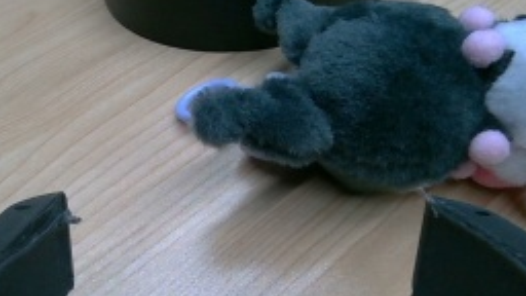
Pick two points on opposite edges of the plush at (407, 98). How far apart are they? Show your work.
Real size ≈ 5.7 cm
Edge pixels: (401, 190), (415, 3)
Apparent size = sqrt((415 - 401)^2 + (190 - 3)^2) = 188 px
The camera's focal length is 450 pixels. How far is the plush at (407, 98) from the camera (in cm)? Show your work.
Depth = focal length * real size / apparent size = 450 * 5.7 / 188 = 13.6 cm
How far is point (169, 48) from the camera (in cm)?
21.8
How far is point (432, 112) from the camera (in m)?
0.125
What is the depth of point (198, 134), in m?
0.128
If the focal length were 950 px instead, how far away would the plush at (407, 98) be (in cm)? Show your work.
Depth = focal length * real size / apparent size = 950 * 5.7 / 188 = 28.8 cm
